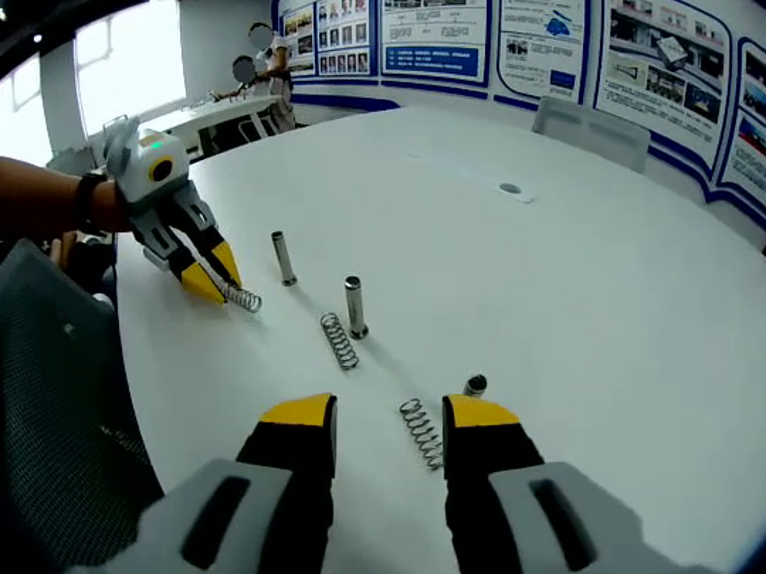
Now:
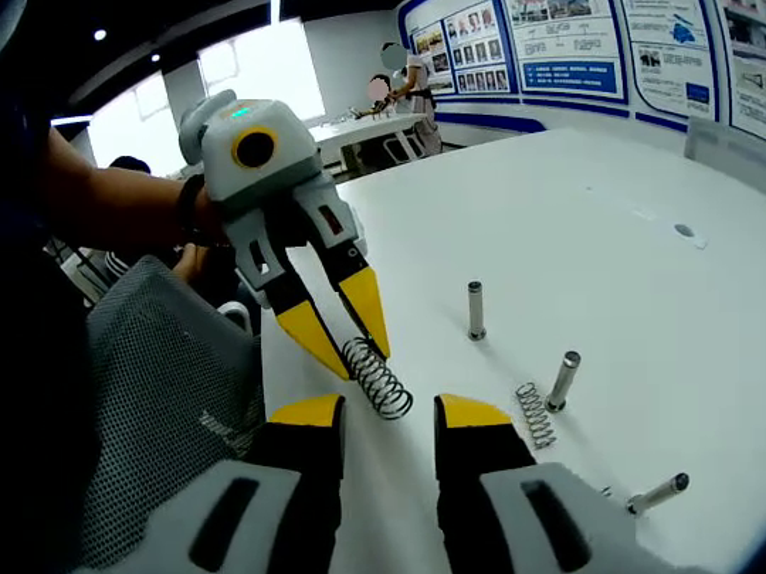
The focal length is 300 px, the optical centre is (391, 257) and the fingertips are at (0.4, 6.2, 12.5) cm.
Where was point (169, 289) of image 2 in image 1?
[48, 276]
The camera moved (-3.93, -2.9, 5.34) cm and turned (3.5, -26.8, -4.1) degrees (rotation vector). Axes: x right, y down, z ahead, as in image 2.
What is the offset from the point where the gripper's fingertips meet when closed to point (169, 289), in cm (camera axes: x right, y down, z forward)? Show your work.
Same point in image 1: (48, 276)
Lens distortion: too large to triangulate
Estimated depth ≈ 23.8 cm
Right of the camera ≈ -22.1 cm
Down from the camera ≈ 3.2 cm
From the fingertips = (right, down, depth) - fingertips = (-22.1, 3.2, 23.8) - (0.4, 6.2, 12.5) = (-22.5, -3.0, 11.3) cm
Would the fingertips close on that exact spot? no
